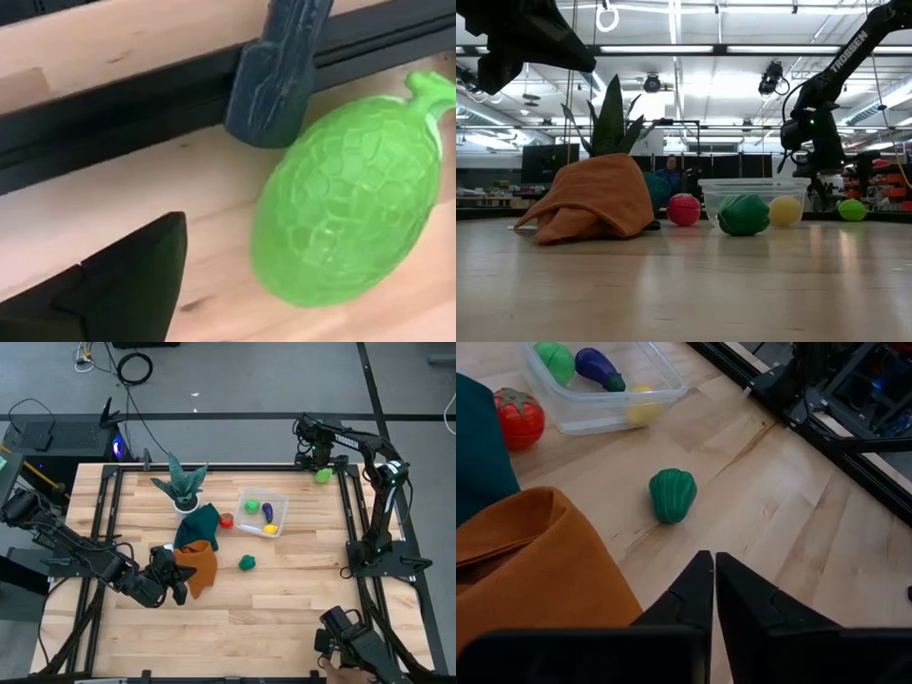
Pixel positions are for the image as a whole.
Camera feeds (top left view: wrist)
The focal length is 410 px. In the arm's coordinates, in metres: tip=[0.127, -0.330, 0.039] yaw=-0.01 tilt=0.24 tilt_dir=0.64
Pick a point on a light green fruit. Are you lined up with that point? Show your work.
Light green fruit: at (348, 210)
Going straight down, the gripper lands at: (320, 221)
Error right in the picture ≈ 0.008 m
Error up in the picture ≈ 0.003 m
Picture right, in the arm's axes = (cos(yaw), sin(yaw)) = (cos(-0.01), sin(-0.01)) = (1.000, -0.010)
Picture up, in the arm's axes = (-sin(yaw), cos(yaw)) = (0.010, 1.000)
Move = error right × picture right + error up × picture up = 0.008 × (1.000, -0.010) + 0.003 × (0.010, 1.000) = (0.008, 0.003) m
Goal = tip + move = (0.127, -0.330) + (0.008, 0.003) = (0.135, -0.327) m
Length of the move = √(0.008² + 0.003²) = 0.009 m
Lined up (within 0.02 m)? 0.009 < 0.02, so yes
